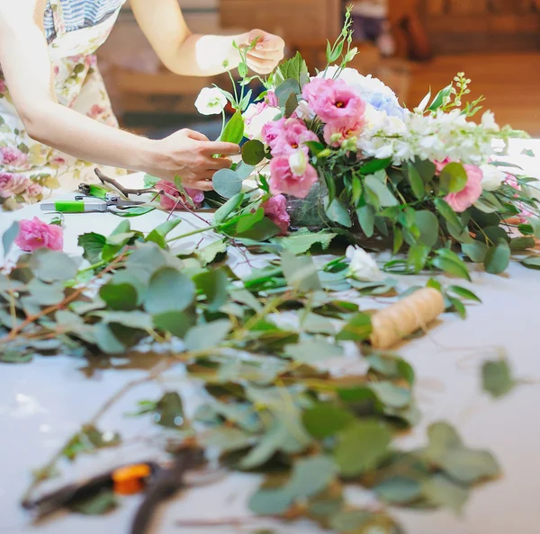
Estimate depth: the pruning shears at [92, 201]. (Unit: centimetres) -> 185.9 cm, roughly.
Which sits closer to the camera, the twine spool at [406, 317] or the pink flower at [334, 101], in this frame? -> Looks like the twine spool.
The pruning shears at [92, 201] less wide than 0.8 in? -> Nope
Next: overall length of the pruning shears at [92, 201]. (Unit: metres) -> About 0.177 m.
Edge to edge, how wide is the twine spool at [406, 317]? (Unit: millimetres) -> Probably around 41 mm.
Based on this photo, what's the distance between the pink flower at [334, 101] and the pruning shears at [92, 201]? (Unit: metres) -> Around 0.535 m.
